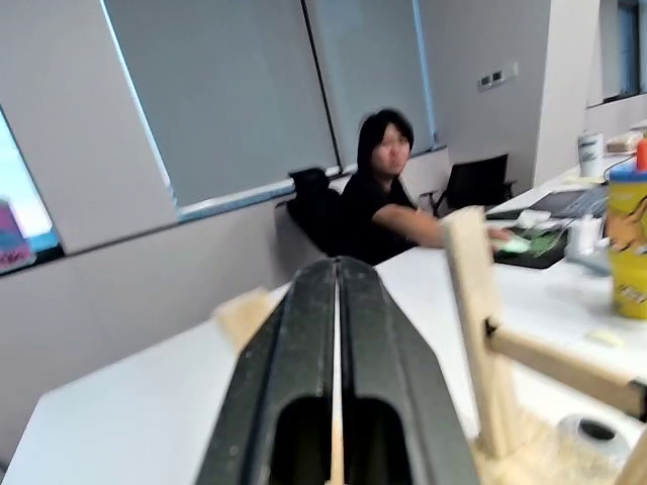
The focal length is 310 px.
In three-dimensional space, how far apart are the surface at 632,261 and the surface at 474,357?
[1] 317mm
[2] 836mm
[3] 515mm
1
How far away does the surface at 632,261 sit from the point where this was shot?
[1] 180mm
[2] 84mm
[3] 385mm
3
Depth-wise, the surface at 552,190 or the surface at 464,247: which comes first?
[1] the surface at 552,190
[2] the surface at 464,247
2
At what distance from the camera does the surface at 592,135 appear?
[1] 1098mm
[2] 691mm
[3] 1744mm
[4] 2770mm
1
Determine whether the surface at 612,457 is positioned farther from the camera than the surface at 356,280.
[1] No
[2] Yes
2
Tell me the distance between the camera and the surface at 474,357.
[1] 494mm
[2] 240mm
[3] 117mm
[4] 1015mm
2
